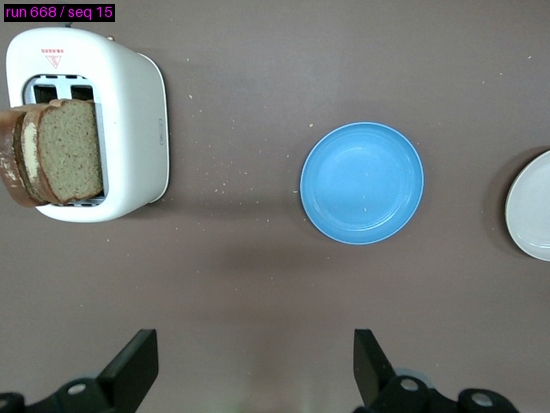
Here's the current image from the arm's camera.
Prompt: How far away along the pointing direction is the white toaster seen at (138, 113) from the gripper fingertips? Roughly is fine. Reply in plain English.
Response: The approach depth from the fingertips to the white toaster seen at (138, 113) is about 27 cm.

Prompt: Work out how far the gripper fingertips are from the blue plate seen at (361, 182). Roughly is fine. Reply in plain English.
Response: The straight-line distance between the gripper tips and the blue plate seen at (361, 182) is 43 cm.

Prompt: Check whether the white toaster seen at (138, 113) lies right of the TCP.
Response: no

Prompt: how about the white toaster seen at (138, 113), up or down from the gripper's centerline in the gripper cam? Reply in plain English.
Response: The gripper, to aim squarely at the white toaster seen at (138, 113), must move in the image up.

